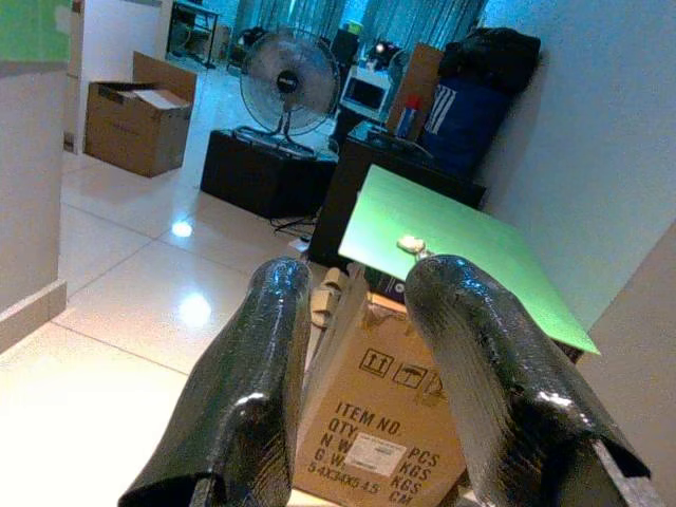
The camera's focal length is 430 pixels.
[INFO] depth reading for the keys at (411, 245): 751 mm
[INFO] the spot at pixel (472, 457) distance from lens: 75 mm
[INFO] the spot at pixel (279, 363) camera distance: 64 mm
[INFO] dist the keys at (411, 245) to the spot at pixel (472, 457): 685 mm
